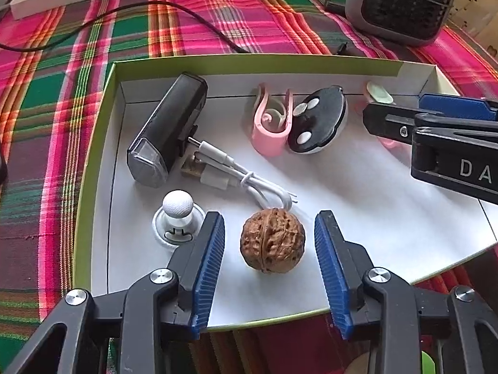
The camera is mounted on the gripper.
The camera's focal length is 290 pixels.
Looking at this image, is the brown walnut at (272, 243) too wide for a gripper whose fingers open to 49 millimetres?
Nope.
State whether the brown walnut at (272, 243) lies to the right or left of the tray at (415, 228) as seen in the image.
Left.
